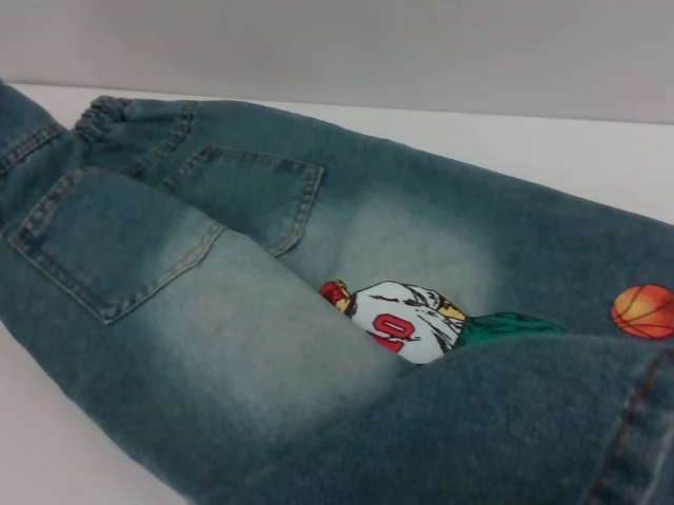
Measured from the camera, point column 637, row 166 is 0.337 m away.
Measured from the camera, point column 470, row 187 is 0.347 m away.
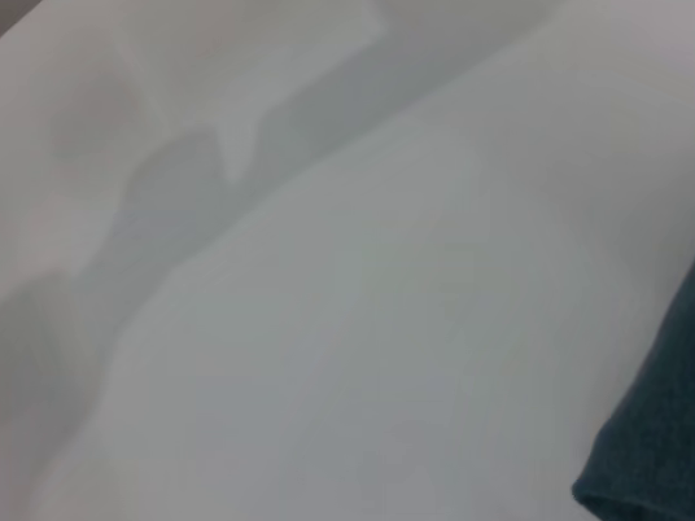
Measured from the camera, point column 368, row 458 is 0.282 m away.
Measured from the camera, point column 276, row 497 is 0.293 m away.
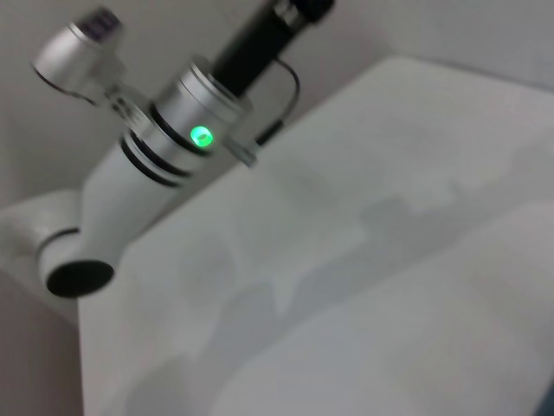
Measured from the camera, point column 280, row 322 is 0.504 m away.
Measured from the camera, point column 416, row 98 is 0.676 m away.
